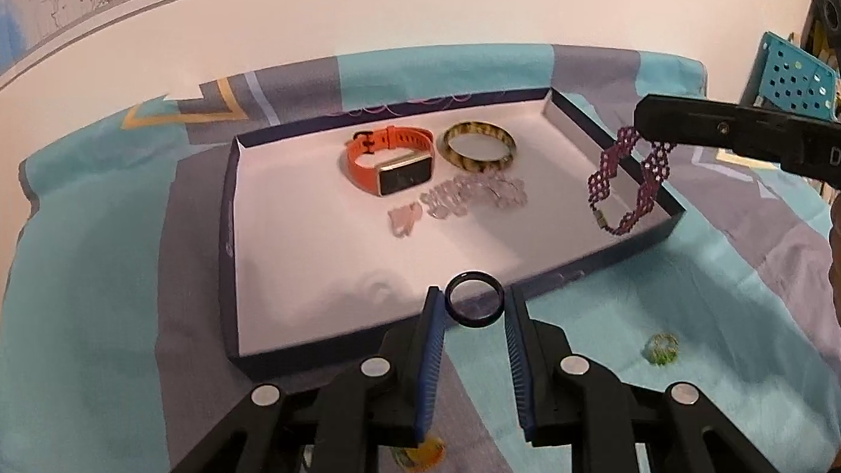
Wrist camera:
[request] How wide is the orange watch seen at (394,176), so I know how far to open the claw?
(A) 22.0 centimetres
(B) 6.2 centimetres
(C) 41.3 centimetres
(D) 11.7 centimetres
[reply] (B)
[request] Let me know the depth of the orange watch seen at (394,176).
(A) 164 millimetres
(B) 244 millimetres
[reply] (B)
